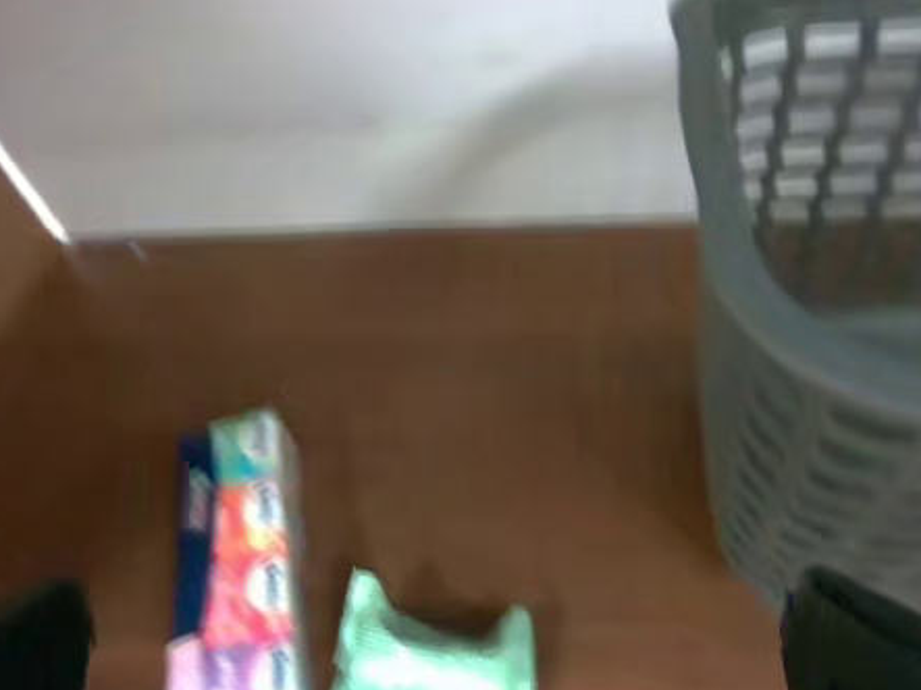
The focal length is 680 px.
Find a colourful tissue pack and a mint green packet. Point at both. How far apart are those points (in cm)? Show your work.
Colourful tissue pack: at (231, 578), depth ≈ 41.5 cm
Mint green packet: at (431, 661), depth ≈ 37.2 cm
Gap in the image plane ≈ 12.9 cm
Depth gap = 41.5 − 37.2 = 4.3 cm
Distance = √(gap in the image plane² + depth gap²) = √(12.9² + 4.3²) = 13.6 cm
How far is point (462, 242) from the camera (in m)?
0.665
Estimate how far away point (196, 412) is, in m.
0.576
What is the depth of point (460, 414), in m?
0.536
